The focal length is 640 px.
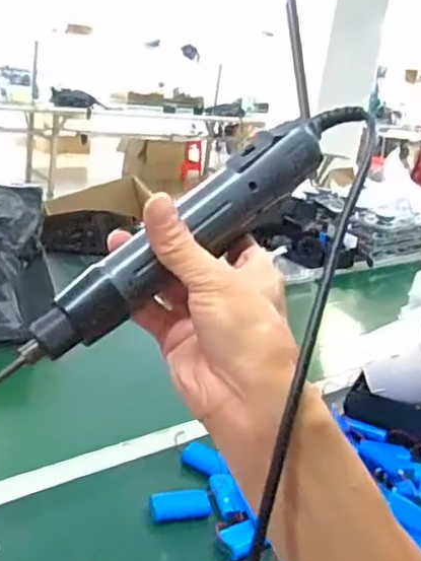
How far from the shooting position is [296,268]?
5.294ft

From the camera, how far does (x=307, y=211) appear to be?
193.0cm

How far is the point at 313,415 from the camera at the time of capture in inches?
11.71

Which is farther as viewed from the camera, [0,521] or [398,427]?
[398,427]

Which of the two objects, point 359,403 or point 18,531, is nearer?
point 18,531

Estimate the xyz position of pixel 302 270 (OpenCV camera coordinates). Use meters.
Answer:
(0.230, -0.026, 1.614)

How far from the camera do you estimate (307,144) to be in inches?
14.65

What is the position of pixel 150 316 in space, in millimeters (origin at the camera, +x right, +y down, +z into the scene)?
(-33, 19, 351)

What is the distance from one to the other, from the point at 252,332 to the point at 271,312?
0.016 metres

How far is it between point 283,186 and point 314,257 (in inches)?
61.71

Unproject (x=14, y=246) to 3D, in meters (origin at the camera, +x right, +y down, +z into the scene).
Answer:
(-0.366, -0.065, 1.191)

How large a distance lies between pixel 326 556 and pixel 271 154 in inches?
8.12

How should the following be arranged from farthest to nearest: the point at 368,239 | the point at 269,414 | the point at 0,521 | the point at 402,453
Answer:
1. the point at 368,239
2. the point at 402,453
3. the point at 0,521
4. the point at 269,414

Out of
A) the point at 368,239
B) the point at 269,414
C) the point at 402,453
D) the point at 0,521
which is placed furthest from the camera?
the point at 368,239

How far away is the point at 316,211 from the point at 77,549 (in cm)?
138.7

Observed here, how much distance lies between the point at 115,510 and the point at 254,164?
1.724 feet

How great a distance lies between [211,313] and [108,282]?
58 mm

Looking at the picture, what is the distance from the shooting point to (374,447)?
0.890 metres

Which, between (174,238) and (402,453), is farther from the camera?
(402,453)

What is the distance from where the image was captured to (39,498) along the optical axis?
2.385ft

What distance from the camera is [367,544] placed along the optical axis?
0.302m

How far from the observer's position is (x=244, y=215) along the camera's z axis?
36.3 cm

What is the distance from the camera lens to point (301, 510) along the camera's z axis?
30.2 cm
